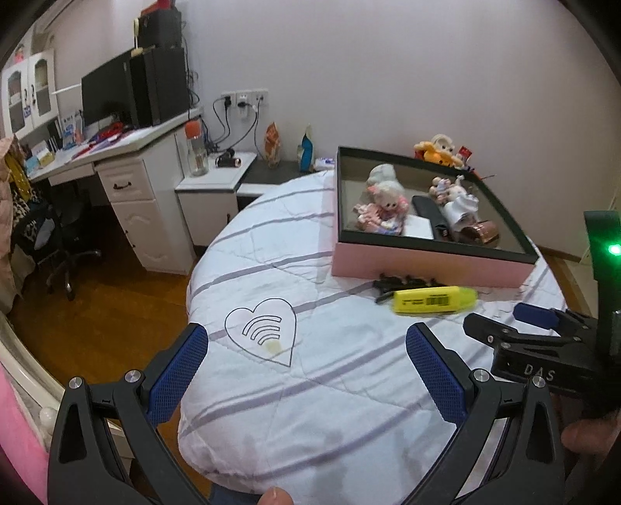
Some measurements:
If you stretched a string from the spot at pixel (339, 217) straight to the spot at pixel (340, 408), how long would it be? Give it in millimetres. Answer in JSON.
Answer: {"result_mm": 170}
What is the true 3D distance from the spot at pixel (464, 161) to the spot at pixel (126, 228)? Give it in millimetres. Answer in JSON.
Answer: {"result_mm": 1776}
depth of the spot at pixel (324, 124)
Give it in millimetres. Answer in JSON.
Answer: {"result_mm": 1072}
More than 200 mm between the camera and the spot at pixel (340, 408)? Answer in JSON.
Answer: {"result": false}
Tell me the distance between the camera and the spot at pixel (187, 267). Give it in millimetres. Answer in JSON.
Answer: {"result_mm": 1154}
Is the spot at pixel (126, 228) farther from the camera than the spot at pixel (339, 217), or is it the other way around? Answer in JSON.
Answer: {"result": "spot at pixel (126, 228)"}
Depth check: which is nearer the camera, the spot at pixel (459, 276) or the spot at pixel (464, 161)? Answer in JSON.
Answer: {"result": "spot at pixel (459, 276)"}
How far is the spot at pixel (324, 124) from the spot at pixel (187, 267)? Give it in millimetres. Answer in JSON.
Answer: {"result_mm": 1020}
